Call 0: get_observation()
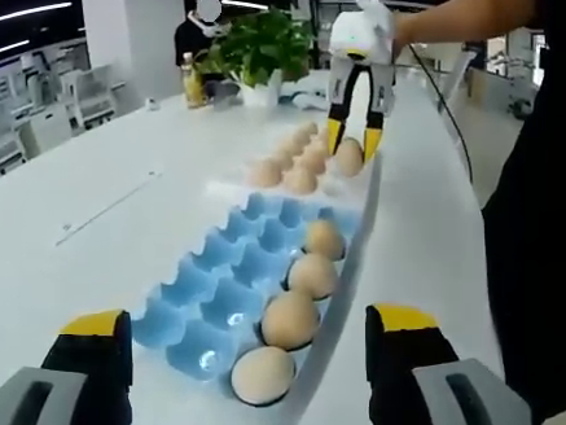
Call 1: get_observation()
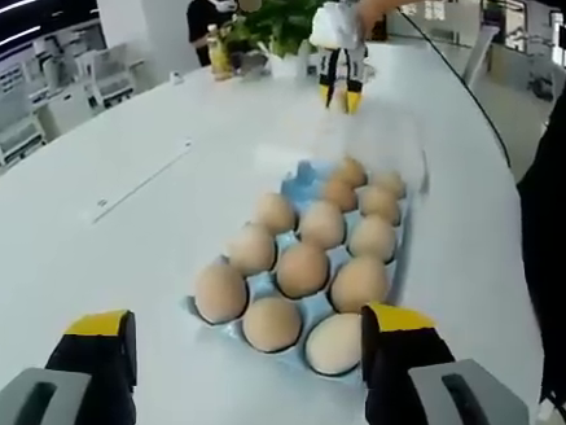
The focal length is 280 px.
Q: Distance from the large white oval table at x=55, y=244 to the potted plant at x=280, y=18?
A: 73.8 centimetres
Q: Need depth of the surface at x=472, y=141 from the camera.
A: 42.1 centimetres
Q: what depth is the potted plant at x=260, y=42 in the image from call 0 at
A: 66.0 centimetres
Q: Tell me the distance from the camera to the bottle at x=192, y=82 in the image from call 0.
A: 84.6 centimetres
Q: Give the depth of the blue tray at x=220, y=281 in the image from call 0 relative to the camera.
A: 23.0 centimetres
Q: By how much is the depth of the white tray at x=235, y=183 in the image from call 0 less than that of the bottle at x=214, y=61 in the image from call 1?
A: 45.2 centimetres
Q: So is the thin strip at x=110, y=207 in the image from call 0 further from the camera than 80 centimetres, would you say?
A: no
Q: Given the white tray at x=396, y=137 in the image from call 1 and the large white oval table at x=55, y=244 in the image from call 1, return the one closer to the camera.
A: the large white oval table
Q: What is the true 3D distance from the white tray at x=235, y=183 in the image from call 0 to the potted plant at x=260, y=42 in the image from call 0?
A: 51.1 centimetres
